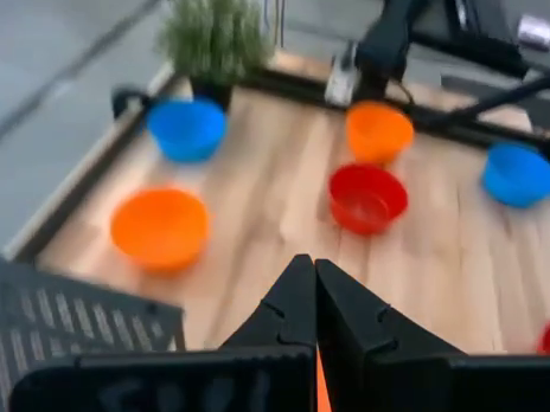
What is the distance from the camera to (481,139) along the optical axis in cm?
71.9

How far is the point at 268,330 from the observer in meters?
0.065

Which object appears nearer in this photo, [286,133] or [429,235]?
[429,235]

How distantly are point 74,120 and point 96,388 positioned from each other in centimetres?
215.6

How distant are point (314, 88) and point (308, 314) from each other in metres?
0.750

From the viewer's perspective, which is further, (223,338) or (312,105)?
(312,105)

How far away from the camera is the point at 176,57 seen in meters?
0.588

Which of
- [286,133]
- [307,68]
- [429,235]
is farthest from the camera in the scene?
[307,68]

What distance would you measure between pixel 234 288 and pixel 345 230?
0.609 ft

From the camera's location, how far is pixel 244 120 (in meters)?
0.696

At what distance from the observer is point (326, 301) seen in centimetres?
8.3

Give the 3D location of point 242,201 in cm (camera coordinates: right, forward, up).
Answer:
(-4.8, 57.1, 0.6)

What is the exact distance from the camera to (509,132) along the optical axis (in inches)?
29.29

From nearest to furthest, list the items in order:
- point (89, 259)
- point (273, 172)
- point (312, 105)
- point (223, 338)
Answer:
point (223, 338)
point (89, 259)
point (273, 172)
point (312, 105)

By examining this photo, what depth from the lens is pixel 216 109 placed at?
650 mm

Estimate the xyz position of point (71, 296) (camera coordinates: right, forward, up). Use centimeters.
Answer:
(-16.3, 30.8, -7.3)

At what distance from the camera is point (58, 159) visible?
1.725 meters

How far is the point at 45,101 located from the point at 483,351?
86.92 inches

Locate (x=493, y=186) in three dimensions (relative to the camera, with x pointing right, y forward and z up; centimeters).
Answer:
(36.7, 63.3, 3.3)

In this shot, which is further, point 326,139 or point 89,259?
point 326,139

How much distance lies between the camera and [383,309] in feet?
0.241

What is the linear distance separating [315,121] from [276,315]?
67.5cm

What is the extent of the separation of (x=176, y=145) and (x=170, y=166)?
45 mm
